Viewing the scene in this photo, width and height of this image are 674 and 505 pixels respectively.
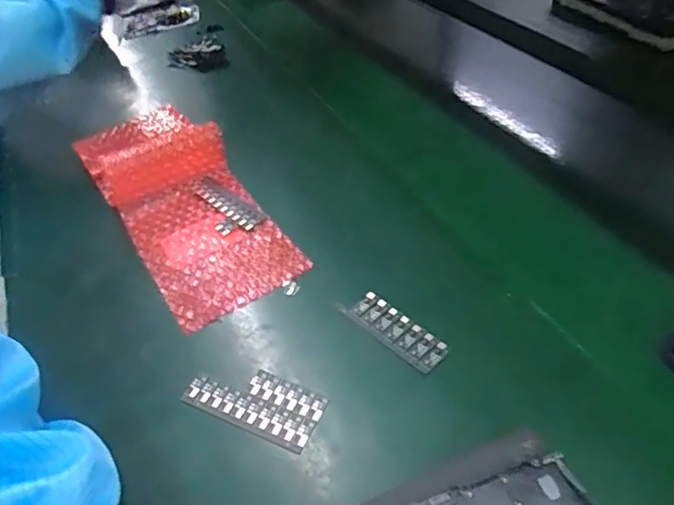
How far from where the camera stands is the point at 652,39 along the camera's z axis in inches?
28.87

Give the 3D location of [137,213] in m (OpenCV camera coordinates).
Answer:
(-0.198, -0.039, 0.539)

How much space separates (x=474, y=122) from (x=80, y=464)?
531mm

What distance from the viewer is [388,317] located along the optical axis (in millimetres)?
417

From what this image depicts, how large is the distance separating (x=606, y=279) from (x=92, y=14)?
0.608 meters

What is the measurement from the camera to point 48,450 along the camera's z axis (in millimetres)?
299

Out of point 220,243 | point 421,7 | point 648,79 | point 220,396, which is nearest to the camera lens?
point 220,396

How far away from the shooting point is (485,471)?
30.4cm

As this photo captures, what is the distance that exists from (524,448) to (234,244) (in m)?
0.297

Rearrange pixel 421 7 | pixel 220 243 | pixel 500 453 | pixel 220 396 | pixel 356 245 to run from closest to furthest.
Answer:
pixel 500 453 < pixel 220 396 < pixel 220 243 < pixel 356 245 < pixel 421 7

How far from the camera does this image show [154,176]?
534mm

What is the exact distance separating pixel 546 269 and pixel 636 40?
1.475ft

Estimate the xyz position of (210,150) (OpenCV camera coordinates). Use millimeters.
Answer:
(-128, -104, 554)

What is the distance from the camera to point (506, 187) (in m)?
0.553

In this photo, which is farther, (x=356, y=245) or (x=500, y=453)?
(x=356, y=245)

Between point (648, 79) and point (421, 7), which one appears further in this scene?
point (421, 7)

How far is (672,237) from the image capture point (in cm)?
50.6

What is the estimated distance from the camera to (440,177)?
1.812ft

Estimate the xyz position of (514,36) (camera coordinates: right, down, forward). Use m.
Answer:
(0.258, -0.314, 0.791)

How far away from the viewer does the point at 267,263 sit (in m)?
0.472

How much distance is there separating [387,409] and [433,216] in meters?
0.213

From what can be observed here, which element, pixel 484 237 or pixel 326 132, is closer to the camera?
pixel 484 237

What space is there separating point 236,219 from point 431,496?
0.310 metres
